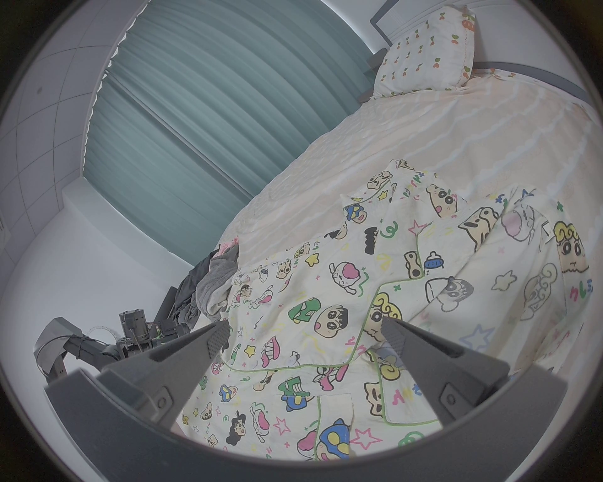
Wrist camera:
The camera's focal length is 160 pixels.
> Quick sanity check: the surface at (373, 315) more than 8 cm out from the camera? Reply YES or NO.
YES.
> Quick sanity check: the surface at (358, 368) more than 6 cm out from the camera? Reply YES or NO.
YES.
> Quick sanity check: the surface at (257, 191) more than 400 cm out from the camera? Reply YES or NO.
NO.
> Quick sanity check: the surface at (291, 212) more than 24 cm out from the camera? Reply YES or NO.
YES.
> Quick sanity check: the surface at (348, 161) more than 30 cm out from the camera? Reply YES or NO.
YES.
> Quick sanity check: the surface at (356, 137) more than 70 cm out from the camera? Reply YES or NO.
NO.
